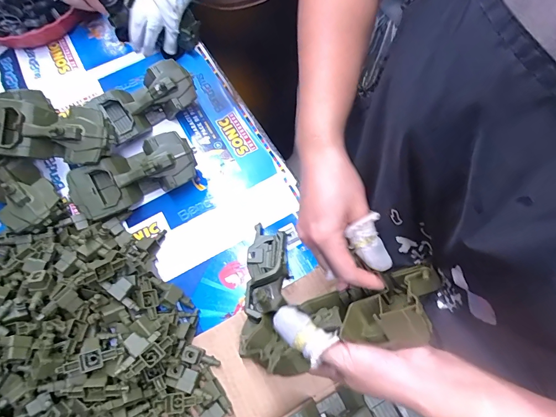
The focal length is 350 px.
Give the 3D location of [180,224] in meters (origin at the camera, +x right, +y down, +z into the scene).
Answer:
(-0.147, 0.025, 0.528)

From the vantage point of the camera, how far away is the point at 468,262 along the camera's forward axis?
20.8cm

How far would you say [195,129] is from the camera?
61.7 cm

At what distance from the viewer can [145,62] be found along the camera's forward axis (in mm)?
664

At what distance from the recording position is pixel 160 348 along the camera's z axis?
40.9 centimetres

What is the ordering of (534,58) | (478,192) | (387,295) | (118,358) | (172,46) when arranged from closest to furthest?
(534,58), (478,192), (387,295), (118,358), (172,46)

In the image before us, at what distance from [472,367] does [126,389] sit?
34.5 centimetres

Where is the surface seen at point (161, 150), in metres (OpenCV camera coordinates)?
(-0.168, -0.084, 0.504)

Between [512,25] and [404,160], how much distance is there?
91 mm

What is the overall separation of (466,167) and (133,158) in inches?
18.97

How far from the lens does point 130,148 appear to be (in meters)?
0.589

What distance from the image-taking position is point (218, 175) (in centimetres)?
56.1

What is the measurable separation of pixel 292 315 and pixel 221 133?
1.256 ft

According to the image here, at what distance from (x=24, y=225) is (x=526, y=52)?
560 mm

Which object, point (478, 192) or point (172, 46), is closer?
point (478, 192)

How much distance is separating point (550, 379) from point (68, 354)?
445mm

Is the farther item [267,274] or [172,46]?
[172,46]

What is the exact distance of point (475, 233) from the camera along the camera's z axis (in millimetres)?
185

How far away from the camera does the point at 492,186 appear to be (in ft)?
0.563

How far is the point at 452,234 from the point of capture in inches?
8.31

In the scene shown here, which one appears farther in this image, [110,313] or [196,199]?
[196,199]

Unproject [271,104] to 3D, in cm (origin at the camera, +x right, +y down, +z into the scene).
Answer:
(-2.1, -32.5, 109.7)

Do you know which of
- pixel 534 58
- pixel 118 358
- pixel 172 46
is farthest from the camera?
pixel 172 46
